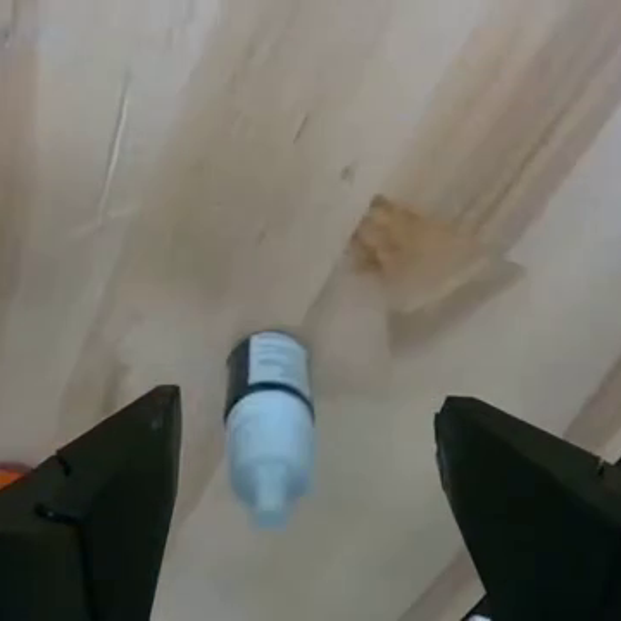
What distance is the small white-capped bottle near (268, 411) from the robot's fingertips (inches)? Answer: ~0.4 in
